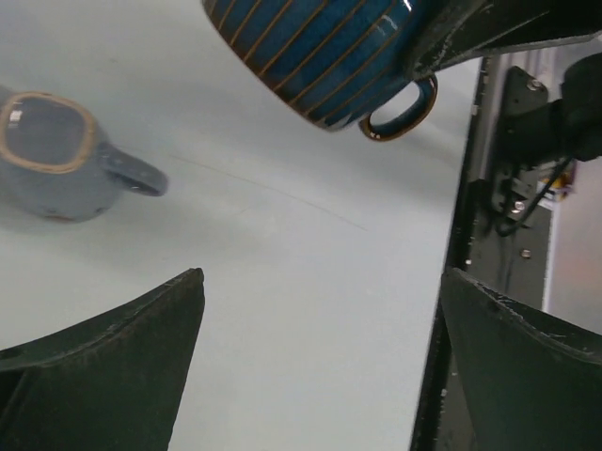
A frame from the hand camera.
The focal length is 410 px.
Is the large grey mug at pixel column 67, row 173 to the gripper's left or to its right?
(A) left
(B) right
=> (A)
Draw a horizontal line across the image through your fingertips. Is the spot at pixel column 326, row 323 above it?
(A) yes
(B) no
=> (B)
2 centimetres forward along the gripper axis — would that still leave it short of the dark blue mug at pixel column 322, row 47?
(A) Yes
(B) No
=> (A)
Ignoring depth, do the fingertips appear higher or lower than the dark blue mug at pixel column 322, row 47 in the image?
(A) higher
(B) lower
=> (B)
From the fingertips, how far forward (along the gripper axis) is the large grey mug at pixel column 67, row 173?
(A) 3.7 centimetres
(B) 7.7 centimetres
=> (B)
